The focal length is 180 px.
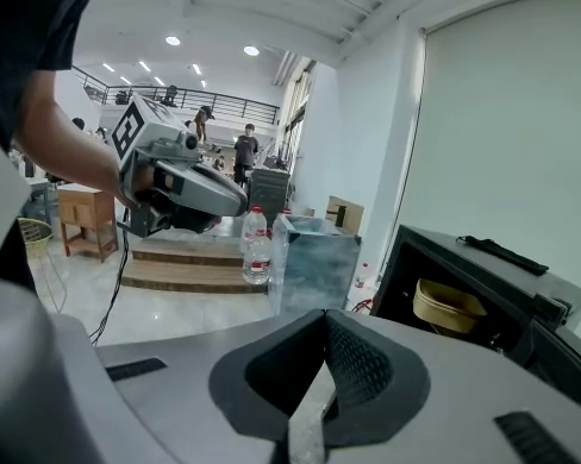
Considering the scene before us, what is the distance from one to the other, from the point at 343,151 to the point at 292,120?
3639 millimetres

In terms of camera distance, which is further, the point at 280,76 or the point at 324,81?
the point at 280,76

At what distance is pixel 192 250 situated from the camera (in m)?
1.872

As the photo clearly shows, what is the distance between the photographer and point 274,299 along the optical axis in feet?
4.556

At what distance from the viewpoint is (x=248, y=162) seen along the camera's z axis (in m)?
3.695

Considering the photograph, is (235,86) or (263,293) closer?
(263,293)

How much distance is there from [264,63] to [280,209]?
17.905 feet

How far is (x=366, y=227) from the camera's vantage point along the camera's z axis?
1153mm

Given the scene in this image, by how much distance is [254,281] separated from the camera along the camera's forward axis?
5.503 feet

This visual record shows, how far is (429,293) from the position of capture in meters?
0.356

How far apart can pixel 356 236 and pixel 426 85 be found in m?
1.225

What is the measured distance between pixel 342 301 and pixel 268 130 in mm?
5904

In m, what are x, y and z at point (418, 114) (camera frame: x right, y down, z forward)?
(0.866, -0.834, 0.914)

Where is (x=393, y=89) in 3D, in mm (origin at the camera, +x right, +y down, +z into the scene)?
(654, -968, 878)

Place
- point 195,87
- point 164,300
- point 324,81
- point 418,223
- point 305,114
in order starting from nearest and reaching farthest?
1. point 418,223
2. point 164,300
3. point 324,81
4. point 305,114
5. point 195,87

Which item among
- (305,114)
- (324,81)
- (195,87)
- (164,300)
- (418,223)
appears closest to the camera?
(418,223)

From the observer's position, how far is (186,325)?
3.967ft

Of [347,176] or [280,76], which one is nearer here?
[347,176]

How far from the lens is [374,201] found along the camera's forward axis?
108.7 cm

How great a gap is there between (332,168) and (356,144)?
407 mm

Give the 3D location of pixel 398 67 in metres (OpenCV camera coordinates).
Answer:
(0.682, -1.138, 0.806)

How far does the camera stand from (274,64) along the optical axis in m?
4.426

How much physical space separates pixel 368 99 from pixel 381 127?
376 millimetres
